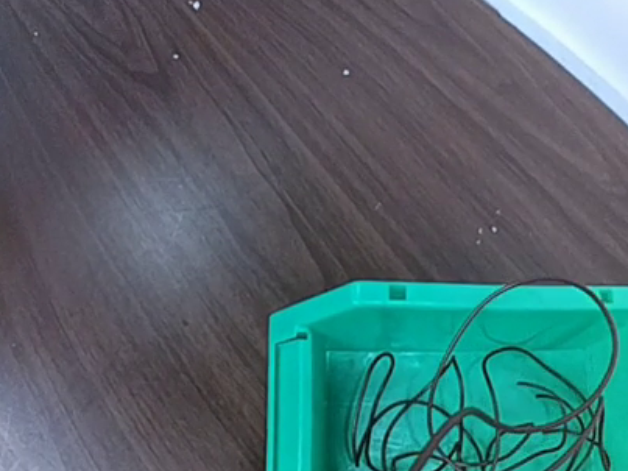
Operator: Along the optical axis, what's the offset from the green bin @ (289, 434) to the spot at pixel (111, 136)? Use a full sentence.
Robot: The depth gap between the green bin @ (289, 434) and the farther spot at pixel (111, 136) is 11.6 centimetres.
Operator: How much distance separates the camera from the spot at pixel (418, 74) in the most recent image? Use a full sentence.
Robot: The distance from the camera to the spot at pixel (418, 74) in the most recent image is 34.2 centimetres.
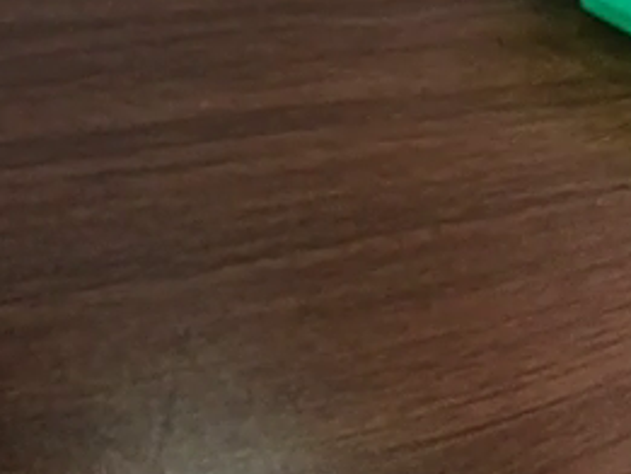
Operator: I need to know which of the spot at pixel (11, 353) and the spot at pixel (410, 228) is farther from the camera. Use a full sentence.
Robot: When the spot at pixel (11, 353) and the spot at pixel (410, 228) are compared by camera distance, the farther is the spot at pixel (410, 228).
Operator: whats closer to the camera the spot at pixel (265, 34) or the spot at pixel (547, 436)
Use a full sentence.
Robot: Of the spot at pixel (265, 34) and the spot at pixel (547, 436), the one in front from the camera's view is the spot at pixel (547, 436).
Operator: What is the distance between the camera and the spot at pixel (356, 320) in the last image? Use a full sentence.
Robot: From where the picture was taken, the spot at pixel (356, 320) in the last image is about 17.1 centimetres away.
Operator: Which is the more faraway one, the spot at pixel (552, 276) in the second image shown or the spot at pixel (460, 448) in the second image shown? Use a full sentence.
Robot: Of the spot at pixel (552, 276) in the second image shown and the spot at pixel (460, 448) in the second image shown, the one farther from the camera is the spot at pixel (552, 276) in the second image shown.
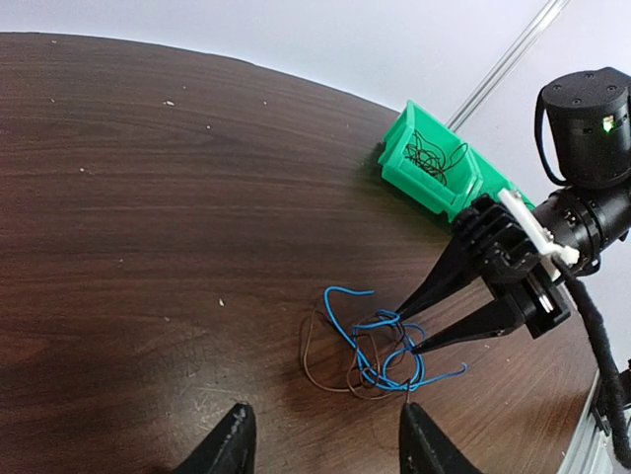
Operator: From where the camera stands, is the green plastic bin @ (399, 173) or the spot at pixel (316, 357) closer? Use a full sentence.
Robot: Of the green plastic bin @ (399, 173) and the spot at pixel (316, 357), the one in front from the camera's view is the spot at pixel (316, 357).
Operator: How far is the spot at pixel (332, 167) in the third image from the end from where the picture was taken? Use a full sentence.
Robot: The camera depth at the spot at pixel (332, 167) in the third image from the end is 31.4 centimetres.
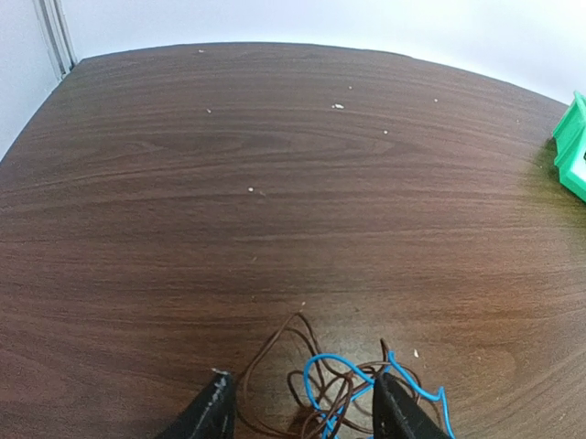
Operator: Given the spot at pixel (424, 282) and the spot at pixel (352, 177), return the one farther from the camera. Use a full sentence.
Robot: Depth comparison of the spot at pixel (424, 282) and the spot at pixel (352, 177): the farther is the spot at pixel (352, 177).
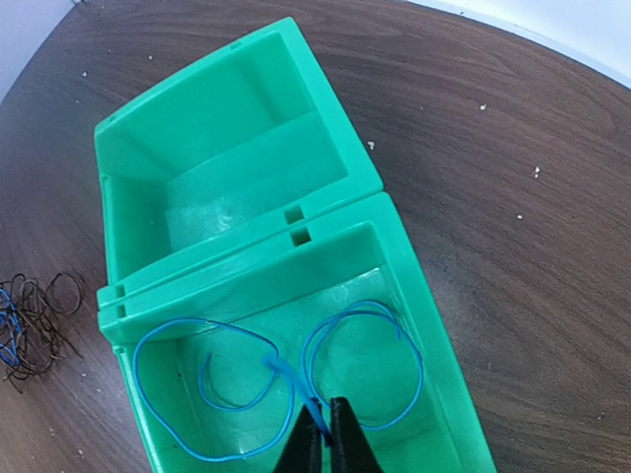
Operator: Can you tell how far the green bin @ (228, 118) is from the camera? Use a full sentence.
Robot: From the viewpoint of this photo, the green bin @ (228, 118) is 20.6 centimetres away.
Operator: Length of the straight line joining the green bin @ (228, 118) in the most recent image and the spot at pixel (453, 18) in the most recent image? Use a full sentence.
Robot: Going straight from the green bin @ (228, 118) in the most recent image to the spot at pixel (453, 18) in the most recent image covers 21.3 centimetres.
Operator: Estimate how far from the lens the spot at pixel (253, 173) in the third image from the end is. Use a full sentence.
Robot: The spot at pixel (253, 173) in the third image from the end sits 30.5 centimetres from the camera.
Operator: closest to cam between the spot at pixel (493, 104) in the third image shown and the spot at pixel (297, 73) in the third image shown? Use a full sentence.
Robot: Between the spot at pixel (493, 104) in the third image shown and the spot at pixel (297, 73) in the third image shown, the lens is nearest to the spot at pixel (297, 73) in the third image shown.
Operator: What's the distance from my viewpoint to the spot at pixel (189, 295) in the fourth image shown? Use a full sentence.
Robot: The spot at pixel (189, 295) in the fourth image shown lies at roughly 16.5 centimetres from the camera.
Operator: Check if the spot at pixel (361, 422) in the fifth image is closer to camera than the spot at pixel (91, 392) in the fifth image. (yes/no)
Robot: Yes
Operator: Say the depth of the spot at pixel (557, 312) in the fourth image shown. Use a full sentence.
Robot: The distance from the camera to the spot at pixel (557, 312) in the fourth image shown is 17.8 centimetres.
